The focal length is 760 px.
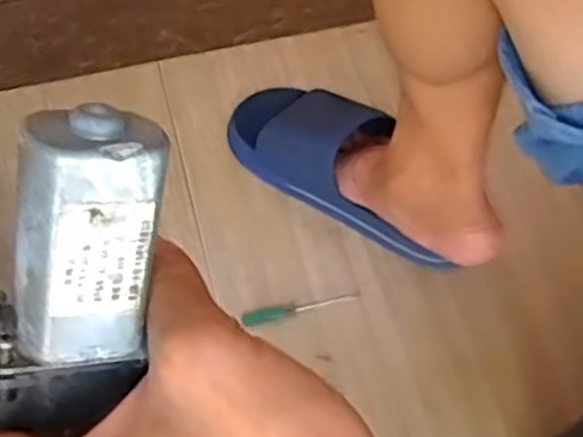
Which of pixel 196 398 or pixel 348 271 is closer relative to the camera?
pixel 196 398

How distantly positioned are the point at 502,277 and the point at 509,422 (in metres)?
0.155

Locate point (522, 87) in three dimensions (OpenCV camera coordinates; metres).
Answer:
(0.132, -0.075, 0.466)

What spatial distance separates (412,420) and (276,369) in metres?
0.550

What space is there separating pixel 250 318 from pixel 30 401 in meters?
0.520

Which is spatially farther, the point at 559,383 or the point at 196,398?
the point at 559,383

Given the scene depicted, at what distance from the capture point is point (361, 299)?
0.767 m

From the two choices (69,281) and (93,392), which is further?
(93,392)

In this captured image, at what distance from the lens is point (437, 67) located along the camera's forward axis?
518mm

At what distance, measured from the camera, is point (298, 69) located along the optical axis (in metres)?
0.919

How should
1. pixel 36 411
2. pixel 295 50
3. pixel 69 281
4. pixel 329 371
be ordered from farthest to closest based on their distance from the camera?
pixel 295 50, pixel 329 371, pixel 36 411, pixel 69 281

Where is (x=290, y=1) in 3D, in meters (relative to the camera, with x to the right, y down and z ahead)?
(-0.003, -0.261, 0.944)

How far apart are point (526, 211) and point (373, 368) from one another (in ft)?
0.819

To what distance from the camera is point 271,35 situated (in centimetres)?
92.4

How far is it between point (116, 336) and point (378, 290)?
584 mm

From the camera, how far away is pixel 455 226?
25.74 inches

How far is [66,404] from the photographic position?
21.5 centimetres

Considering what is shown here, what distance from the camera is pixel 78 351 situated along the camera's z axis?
20.6cm

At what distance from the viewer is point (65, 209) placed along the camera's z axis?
18.2 cm

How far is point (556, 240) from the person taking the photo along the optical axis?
33.74 inches

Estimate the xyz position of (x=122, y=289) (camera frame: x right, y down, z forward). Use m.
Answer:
(-0.046, 0.019, 0.202)

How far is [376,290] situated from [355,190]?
0.351 feet

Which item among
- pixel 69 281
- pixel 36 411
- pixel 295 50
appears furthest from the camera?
pixel 295 50
